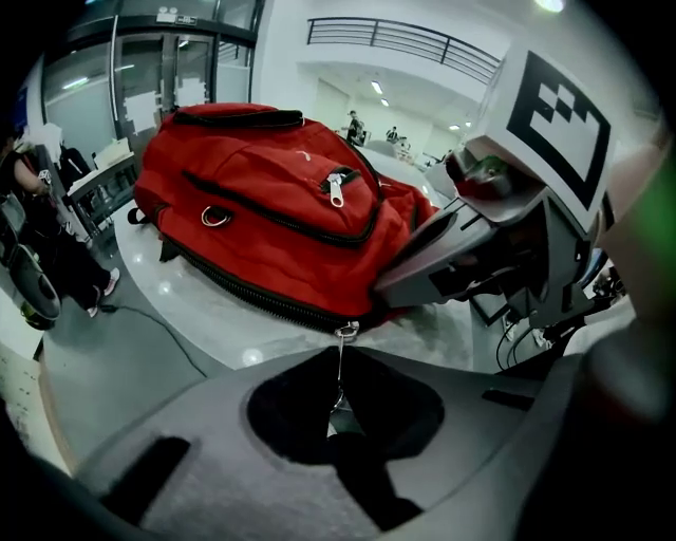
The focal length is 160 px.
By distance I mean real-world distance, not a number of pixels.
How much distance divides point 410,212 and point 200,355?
31.4 cm

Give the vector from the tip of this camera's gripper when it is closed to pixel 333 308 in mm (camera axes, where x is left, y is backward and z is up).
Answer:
(11, -3, 26)

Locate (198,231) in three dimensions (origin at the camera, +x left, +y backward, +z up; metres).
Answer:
(0.126, -0.115, 0.035)

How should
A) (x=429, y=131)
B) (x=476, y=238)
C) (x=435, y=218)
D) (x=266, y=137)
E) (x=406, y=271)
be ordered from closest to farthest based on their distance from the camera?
(x=476, y=238) → (x=406, y=271) → (x=435, y=218) → (x=266, y=137) → (x=429, y=131)

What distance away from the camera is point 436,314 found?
15.1cm

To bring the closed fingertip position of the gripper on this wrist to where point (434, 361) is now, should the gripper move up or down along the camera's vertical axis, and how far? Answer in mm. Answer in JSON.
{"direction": "down", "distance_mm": 29}

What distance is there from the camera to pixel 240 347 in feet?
0.32

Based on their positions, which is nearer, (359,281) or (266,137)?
(359,281)

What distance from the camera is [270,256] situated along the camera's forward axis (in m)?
0.13

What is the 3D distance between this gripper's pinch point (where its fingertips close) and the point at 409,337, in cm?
6.0

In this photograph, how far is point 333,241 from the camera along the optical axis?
14.8 cm

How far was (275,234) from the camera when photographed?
143 millimetres

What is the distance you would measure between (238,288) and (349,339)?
0.302ft

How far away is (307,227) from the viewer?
14.1 cm

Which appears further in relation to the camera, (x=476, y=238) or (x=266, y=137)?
(x=266, y=137)

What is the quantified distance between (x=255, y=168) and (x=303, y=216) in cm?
7.2

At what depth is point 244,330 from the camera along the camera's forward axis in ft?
0.35

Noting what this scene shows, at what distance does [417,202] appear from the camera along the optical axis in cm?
25.3

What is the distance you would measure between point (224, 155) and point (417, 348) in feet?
0.85

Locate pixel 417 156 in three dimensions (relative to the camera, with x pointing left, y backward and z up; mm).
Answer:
(-2346, -3849, 3352)

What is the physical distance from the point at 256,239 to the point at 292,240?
3.4 cm

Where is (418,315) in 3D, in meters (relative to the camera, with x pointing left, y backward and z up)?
(-0.080, -0.146, -0.045)

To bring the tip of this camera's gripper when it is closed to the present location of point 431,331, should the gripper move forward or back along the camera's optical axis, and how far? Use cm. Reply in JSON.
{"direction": "forward", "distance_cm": 2.8}

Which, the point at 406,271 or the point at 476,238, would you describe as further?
the point at 406,271

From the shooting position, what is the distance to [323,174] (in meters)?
0.15

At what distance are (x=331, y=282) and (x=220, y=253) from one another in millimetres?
94

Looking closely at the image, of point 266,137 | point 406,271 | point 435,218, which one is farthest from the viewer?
point 266,137
